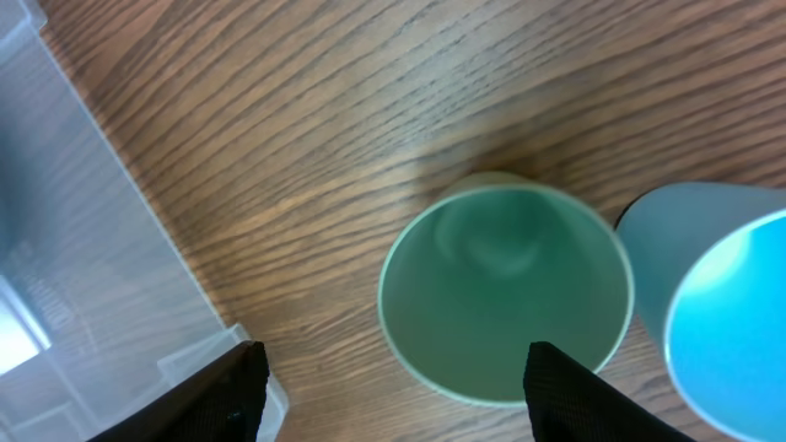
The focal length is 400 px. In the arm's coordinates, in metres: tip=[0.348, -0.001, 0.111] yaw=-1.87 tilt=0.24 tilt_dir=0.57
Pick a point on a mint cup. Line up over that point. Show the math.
Mint cup: at (506, 276)
Where the gripper would land: (421, 260)
Error right in the picture ≈ 0.038 m
Error up in the picture ≈ -0.023 m
Picture right, in the arm's axes = (cos(yaw), sin(yaw)) = (cos(-1.87), sin(-1.87)) = (-0.295, -0.956)
Picture up, in the arm's axes = (-sin(yaw), cos(yaw)) = (0.956, -0.295)
Move = error right * picture right + error up * picture up = 0.038 * (-0.295, -0.956) + (-0.023) * (0.956, -0.295) = (-0.033, -0.030) m
Target = tip + move = (0.348, -0.001) + (-0.033, -0.030) = (0.315, -0.031) m
Length of the move = sqrt((-0.033)^2 + (-0.030)^2) = 0.045 m
Already lined up (within 0.02 m)? 0.045 >= 0.02, so no
